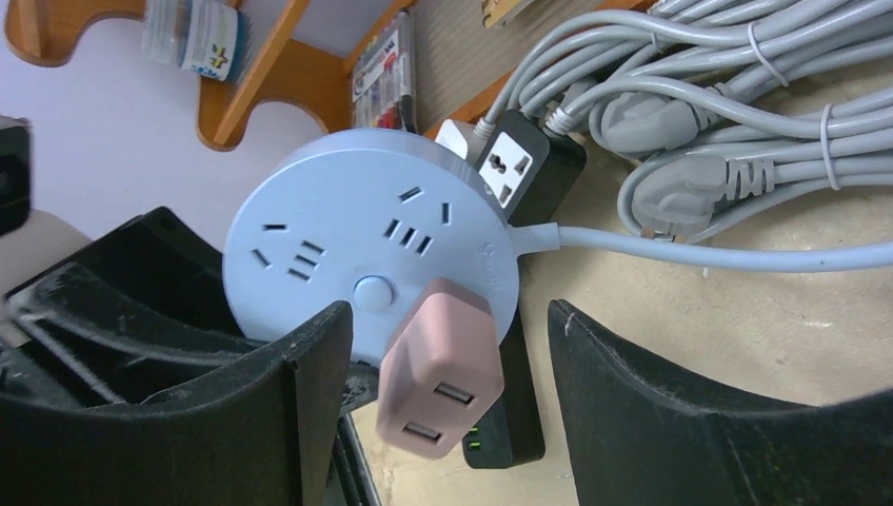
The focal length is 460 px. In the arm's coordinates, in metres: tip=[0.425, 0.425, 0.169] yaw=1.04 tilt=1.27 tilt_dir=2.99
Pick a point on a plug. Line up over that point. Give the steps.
Plug: pixel (441, 368)
Spot straight below the gripper: (450, 307)
Offset right in the picture: about 0.013 m
Offset up in the picture: about -0.019 m
Picture right, in the arm's axes = (cos(yaw), sin(yaw)) = (cos(1.04), sin(1.04)) = (0.506, 0.862)
Picture up, in the arm's axes = (-sin(yaw), cos(yaw)) = (-0.862, 0.506)
Move = offset right * picture right + offset up * picture up = 0.013 * (0.506, 0.862) + (-0.019) * (-0.862, 0.506) = (0.023, 0.002) m
Goal = tip + move = (0.425, 0.425) + (0.023, 0.002) = (0.448, 0.427) m
Distance to move = sqrt(0.023^2 + 0.002^2) = 0.023 m
Lined up to begin with (within 0.02 m)? 0.023 >= 0.02, so no
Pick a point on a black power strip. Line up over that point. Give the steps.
Black power strip: pixel (503, 443)
Spot straight below the gripper: (450, 307)
Offset right in the picture: about -0.101 m (measured in the arm's xy plane; from this camera angle, the point appears right of the landing spot)
Offset up in the picture: about -0.072 m
Picture right, in the arm's axes = (cos(yaw), sin(yaw)) = (cos(1.04), sin(1.04)) = (0.506, 0.862)
Picture up, in the arm's axes = (-sin(yaw), cos(yaw)) = (-0.862, 0.506)
Move = offset right * picture right + offset up * picture up = -0.101 * (0.506, 0.862) + (-0.072) * (-0.862, 0.506) = (0.011, -0.123) m
Goal = tip + move = (0.425, 0.425) + (0.011, -0.123) = (0.436, 0.302) m
Distance to move = sqrt(0.011^2 + (-0.123)^2) = 0.123 m
Lined up to begin with (within 0.02 m)? 0.123 >= 0.02, so no
